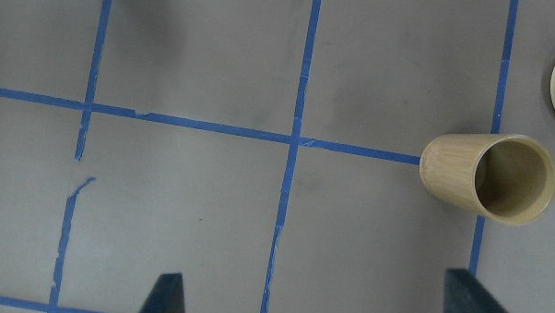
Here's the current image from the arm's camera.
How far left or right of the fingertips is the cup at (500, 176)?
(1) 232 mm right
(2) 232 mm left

1

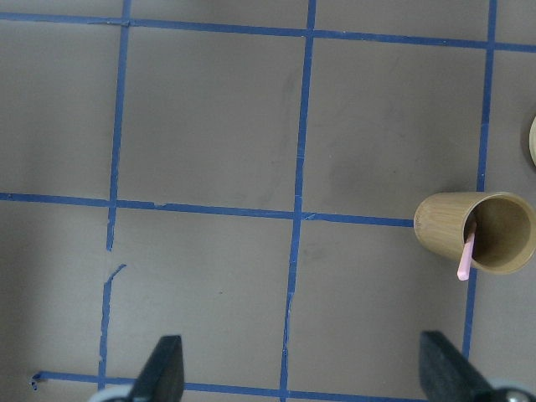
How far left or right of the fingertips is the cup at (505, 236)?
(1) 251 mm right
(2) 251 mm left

1

